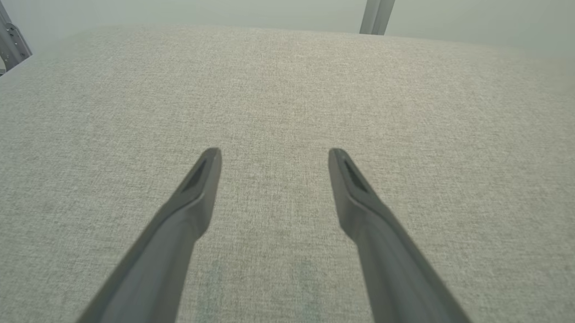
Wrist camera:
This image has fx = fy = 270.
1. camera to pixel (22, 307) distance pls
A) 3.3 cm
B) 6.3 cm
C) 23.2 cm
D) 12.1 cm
D
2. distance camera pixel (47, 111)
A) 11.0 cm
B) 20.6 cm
B
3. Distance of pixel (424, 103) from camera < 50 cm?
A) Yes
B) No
A
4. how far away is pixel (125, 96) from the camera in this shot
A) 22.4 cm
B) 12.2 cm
A
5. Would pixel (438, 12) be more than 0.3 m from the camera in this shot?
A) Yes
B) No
A
